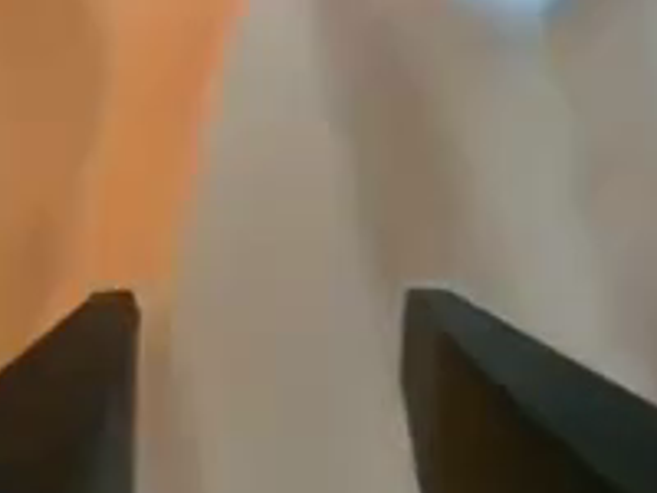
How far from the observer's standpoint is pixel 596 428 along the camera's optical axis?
0.260ft

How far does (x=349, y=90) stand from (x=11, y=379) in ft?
0.480

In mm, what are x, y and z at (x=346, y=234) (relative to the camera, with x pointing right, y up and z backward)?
(3, 3, -221)

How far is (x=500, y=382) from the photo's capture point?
86 mm

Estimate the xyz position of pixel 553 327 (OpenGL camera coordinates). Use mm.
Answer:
(47, -16, -237)

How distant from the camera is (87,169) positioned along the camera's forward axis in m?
0.203

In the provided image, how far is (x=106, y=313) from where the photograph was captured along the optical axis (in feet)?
0.320

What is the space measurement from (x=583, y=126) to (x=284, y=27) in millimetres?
69

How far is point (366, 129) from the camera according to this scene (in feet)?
0.722

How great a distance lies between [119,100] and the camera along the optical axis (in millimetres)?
204

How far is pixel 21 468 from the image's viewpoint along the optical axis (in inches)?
2.67

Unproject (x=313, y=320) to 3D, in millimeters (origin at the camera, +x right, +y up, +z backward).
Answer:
(-4, -15, -220)

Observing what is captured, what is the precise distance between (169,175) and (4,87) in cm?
3.6

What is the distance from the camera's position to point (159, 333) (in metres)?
0.210

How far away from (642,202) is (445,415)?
0.514ft

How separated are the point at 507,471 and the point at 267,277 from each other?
0.440 ft

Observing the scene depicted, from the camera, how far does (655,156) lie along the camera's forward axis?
9.50 inches
